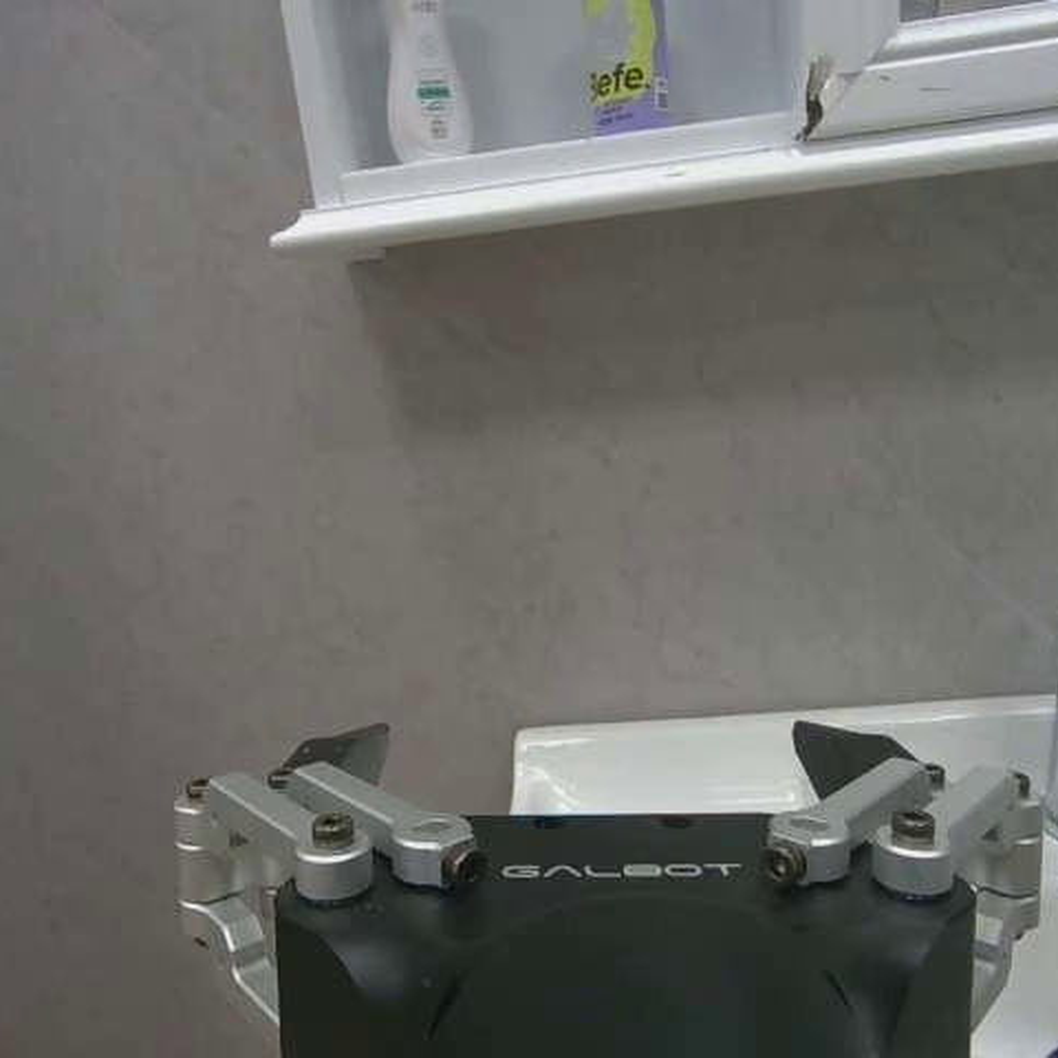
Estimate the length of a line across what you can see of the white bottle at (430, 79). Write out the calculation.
Real span: about 4.1 cm
Edges: (389, 81), (460, 79)
Span in the image = sqrt((460 - 389)^2 + (81 - 79)^2) = 71 px
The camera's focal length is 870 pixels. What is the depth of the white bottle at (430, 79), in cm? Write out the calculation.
Depth = focal length * real span / span in the image = 870 * 4.1 / 71 = 50.2 cm
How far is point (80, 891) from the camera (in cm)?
77.9
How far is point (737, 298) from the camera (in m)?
0.582
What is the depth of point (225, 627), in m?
0.691
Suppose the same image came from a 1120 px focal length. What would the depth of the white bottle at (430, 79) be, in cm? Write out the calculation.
Depth = focal length * real span / span in the image = 1120 * 4.1 / 71 = 64.7 cm
